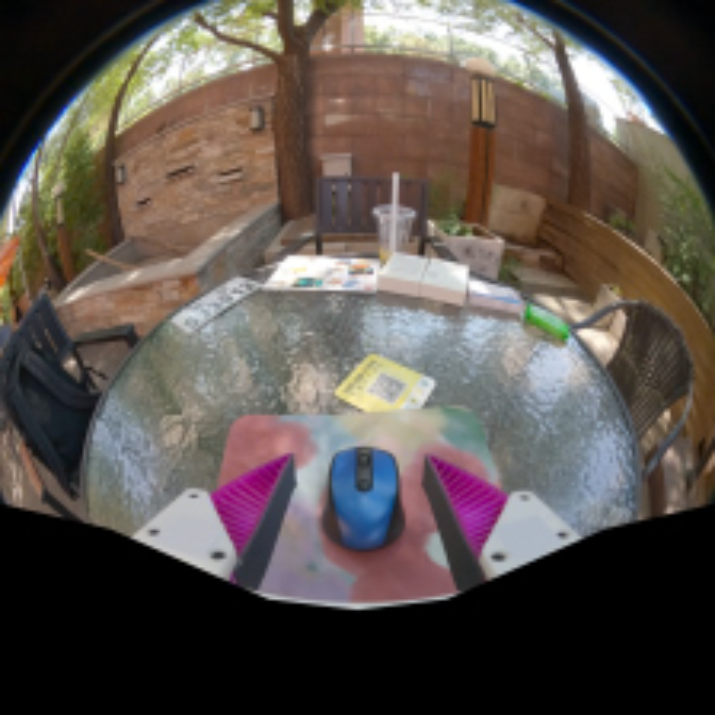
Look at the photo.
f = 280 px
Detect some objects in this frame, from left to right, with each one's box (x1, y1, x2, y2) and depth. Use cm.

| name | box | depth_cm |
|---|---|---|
| colorful mouse pad | [217, 409, 498, 606] | 16.3 |
| colorful paper sheet | [265, 255, 380, 294] | 52.5 |
| blue computer mouse | [322, 447, 405, 552] | 16.9 |
| yellow card | [335, 354, 434, 412] | 31.0 |
| clear plastic cup | [373, 204, 415, 265] | 49.6 |
| white box | [377, 252, 428, 297] | 46.9 |
| white box | [418, 259, 469, 306] | 44.8 |
| white planter | [434, 227, 504, 281] | 154.6 |
| white box | [469, 278, 523, 319] | 43.5 |
| green object | [523, 303, 568, 342] | 38.8 |

